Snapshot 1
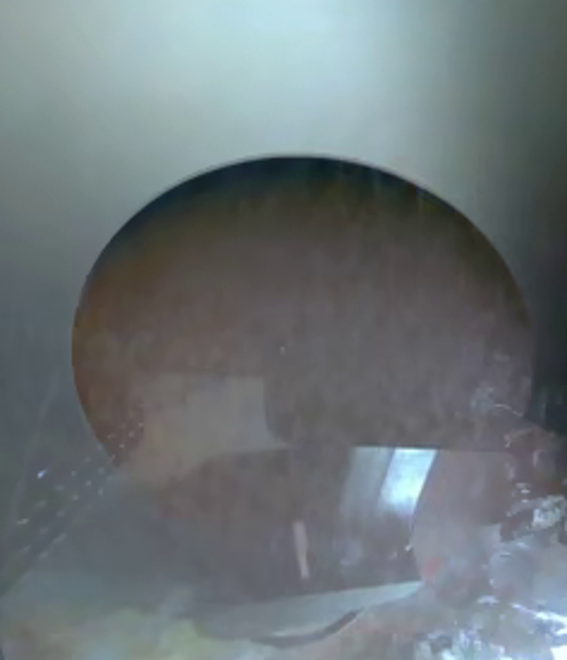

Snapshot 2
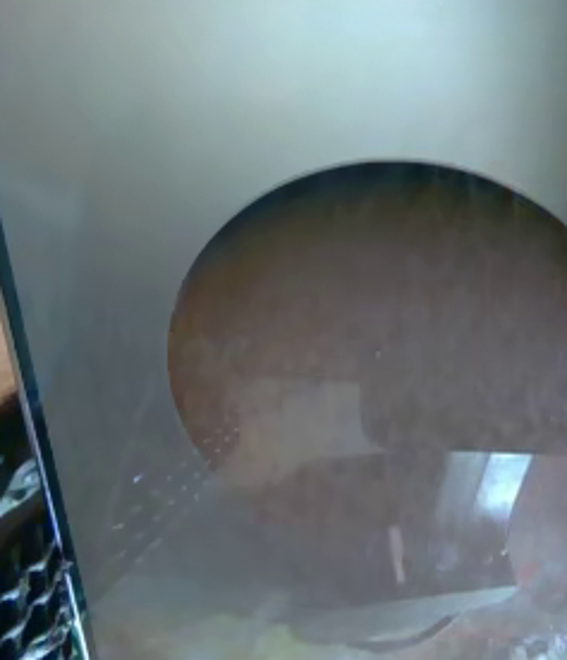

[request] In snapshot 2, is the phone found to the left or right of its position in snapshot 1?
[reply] Right
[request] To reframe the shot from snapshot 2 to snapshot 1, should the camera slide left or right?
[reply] Right
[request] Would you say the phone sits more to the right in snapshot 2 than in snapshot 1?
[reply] Yes
